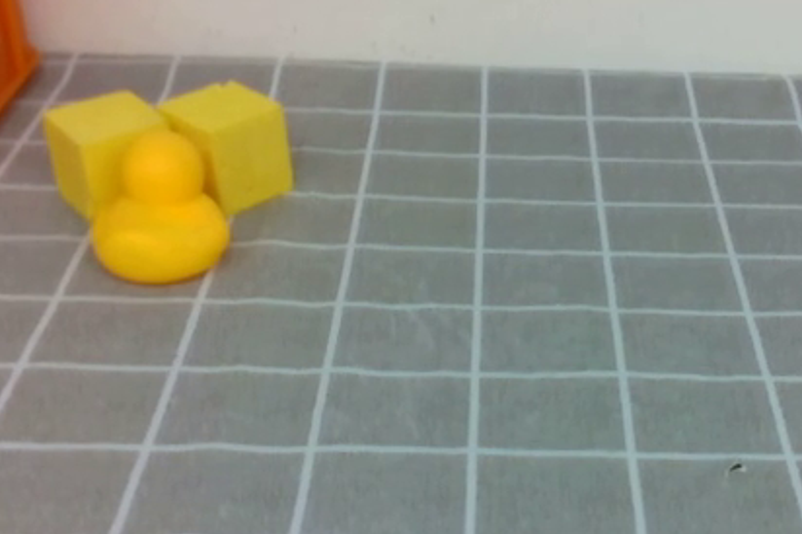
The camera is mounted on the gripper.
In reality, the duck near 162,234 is 40 mm wide.
